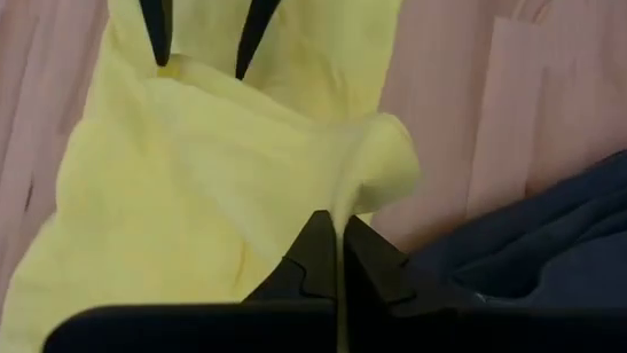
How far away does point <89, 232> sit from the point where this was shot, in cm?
25.9 cm

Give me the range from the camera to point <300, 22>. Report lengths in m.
0.283 m

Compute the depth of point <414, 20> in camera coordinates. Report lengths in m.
0.292 m

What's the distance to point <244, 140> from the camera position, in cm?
17.4 cm

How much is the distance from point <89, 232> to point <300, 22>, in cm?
21.7 cm

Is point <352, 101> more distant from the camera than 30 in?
no

